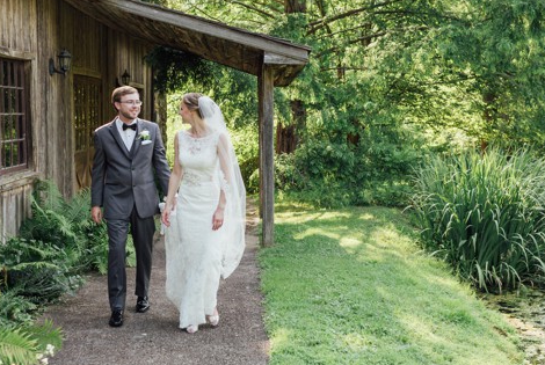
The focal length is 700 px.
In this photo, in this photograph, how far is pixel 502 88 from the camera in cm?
1587

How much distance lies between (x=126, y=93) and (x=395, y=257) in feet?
16.8

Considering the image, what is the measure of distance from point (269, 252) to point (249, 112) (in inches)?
230

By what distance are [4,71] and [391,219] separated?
26.6 ft

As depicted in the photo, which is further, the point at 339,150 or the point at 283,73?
the point at 339,150

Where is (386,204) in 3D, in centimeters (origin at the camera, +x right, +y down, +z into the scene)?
(253, 49, 1563)

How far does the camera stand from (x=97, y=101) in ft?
40.5

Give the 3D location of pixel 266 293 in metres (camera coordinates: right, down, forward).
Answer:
(-0.07, 1.20, 7.51)

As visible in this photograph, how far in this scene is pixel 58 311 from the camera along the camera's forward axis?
21.5ft

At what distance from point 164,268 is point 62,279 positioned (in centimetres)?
192

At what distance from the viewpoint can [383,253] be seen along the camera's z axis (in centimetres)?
1020

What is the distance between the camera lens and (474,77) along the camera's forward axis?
1602 cm

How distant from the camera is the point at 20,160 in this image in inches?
331

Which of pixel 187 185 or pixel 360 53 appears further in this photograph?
pixel 360 53

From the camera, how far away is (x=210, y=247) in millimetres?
6076

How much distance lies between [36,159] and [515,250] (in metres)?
6.42

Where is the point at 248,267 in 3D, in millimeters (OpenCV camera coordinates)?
(-308, 1089, 8969)

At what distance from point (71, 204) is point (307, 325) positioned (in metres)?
3.96

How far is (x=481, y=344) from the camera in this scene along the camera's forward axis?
21.6 feet

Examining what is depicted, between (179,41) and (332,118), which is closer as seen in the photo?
(179,41)

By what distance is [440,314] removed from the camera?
7.28m

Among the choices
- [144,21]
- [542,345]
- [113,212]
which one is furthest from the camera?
[144,21]

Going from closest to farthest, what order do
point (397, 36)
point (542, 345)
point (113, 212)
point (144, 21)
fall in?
point (113, 212)
point (542, 345)
point (144, 21)
point (397, 36)
